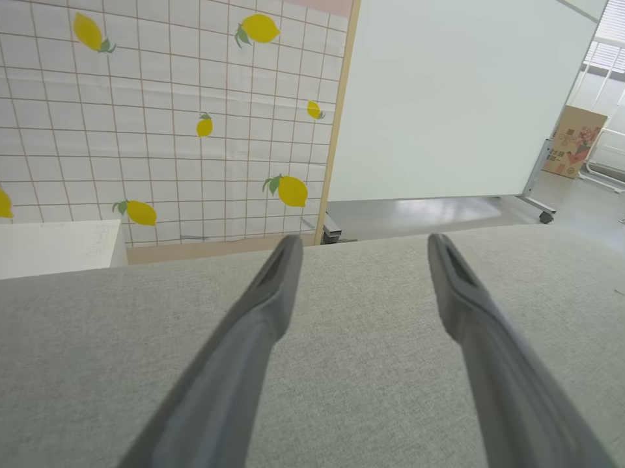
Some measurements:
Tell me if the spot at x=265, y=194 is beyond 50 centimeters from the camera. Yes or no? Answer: Yes
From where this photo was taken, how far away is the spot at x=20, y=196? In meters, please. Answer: ~0.619 meters
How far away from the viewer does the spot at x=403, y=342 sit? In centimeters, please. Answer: ~22.8 centimeters
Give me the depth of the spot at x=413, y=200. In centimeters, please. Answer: ~131.6 centimeters
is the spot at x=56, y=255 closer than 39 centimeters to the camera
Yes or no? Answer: No
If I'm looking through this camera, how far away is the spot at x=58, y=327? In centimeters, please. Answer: ~21.4 centimeters
